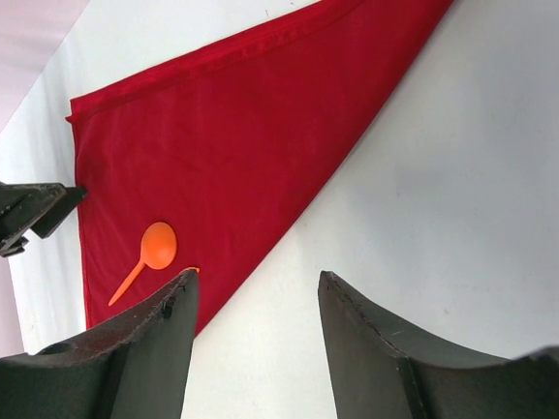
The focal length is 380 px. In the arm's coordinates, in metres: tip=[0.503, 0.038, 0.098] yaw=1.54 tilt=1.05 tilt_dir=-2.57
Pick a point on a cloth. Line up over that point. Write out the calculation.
Cloth: pixel (216, 142)
Spot straight below the gripper: (360, 256)
Gap right in the image ≈ -0.115 m
Gap up in the image ≈ 0.072 m
Image right, in the arm's axes = (cos(yaw), sin(yaw)) = (cos(1.54), sin(1.54)) = (0.031, 1.000)
Image up, in the arm's axes = (-sin(yaw), cos(yaw)) = (-1.000, 0.031)
Move = gap right × image right + gap up × image up = -0.115 × (0.031, 1.000) + 0.072 × (-1.000, 0.031) = (-0.076, -0.113) m
New position = tip + move = (0.503, 0.038) + (-0.076, -0.113) = (0.427, -0.075) m
Distance to move = √((-0.076)² + (-0.113)²) = 0.136 m
Lined up before moving (within 0.02 m)? 0.136 ≥ 0.02, so no
